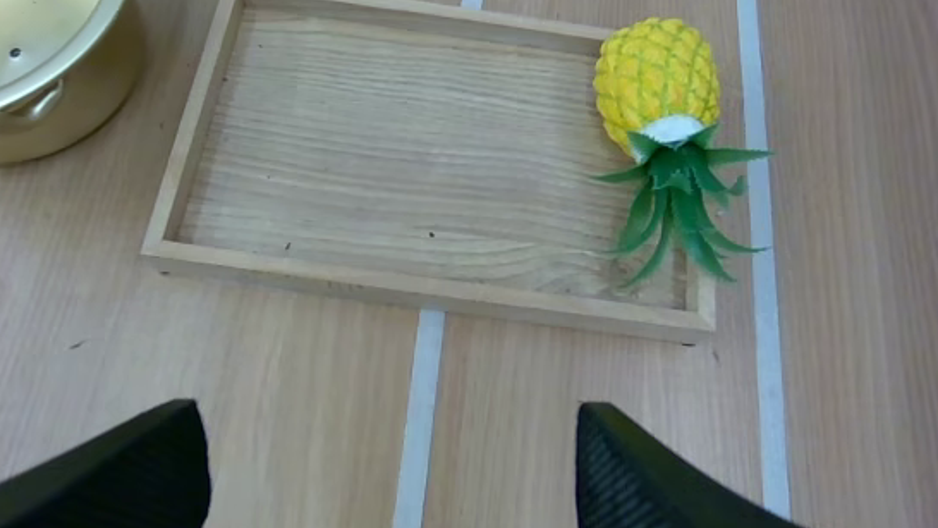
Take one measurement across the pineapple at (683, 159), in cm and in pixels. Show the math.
Physical size ≈ 11.0 cm
Edges: (676, 19), (689, 255)
Size in the image = √((689 − 676)² + (255 − 19)²) = 236 px
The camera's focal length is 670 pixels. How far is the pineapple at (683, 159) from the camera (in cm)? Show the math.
Depth = focal length × physical size / size in the image = 670 × 11.0 / 236 = 31.2 cm
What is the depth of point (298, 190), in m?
0.328
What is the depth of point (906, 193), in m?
0.361
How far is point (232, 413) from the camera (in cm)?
29.8
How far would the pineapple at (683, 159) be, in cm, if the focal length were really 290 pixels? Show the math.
Depth = focal length × physical size / size in the image = 290 × 11.0 / 236 = 13.5 cm
